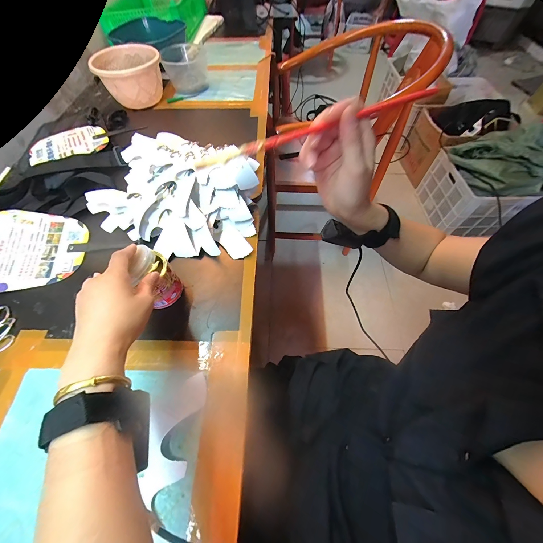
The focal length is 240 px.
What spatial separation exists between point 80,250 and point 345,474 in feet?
1.93

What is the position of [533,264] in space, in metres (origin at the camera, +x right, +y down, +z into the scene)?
(0.223, -0.006, 0.203)

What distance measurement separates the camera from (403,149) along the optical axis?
1.73m

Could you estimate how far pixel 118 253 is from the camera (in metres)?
0.29

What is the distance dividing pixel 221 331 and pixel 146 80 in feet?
2.42

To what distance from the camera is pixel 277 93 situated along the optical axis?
125.3cm

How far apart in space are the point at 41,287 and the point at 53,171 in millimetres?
261

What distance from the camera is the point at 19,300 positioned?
1.278 ft

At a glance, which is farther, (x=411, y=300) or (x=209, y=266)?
(x=411, y=300)

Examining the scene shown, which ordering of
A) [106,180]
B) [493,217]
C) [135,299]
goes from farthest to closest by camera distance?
[493,217] > [106,180] > [135,299]

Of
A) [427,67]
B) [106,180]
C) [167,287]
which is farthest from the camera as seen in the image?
[427,67]

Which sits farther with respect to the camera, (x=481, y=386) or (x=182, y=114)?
(x=182, y=114)

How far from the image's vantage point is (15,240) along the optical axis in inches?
16.72

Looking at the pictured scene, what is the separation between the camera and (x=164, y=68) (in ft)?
2.43

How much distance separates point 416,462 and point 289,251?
111.0 cm

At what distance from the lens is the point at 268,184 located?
992mm

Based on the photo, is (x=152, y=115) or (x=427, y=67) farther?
(x=427, y=67)

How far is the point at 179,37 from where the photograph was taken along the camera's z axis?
834 millimetres

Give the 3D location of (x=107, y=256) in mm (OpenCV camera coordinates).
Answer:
(-298, -27, 434)

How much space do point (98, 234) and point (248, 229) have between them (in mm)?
285

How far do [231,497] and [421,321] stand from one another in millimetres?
1113

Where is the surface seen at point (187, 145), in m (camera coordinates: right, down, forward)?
(-0.179, -0.268, 0.505)

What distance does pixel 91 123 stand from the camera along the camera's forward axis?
24.25 inches
